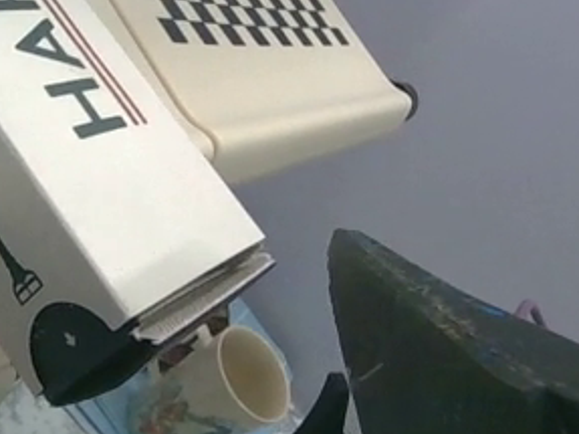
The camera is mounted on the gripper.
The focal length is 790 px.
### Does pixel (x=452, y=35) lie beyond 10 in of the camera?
yes

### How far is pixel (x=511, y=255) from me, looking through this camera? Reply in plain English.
From the lens, pixel (x=511, y=255) is about 36.5 in away.

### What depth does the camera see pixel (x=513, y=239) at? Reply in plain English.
The depth of pixel (x=513, y=239) is 36.2 in.

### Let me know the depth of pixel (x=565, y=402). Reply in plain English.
Along the camera's viewing axis, pixel (x=565, y=402) is 3.0 in out.

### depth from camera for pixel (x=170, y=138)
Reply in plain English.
In camera coordinates, pixel (x=170, y=138) has a depth of 6.9 in.

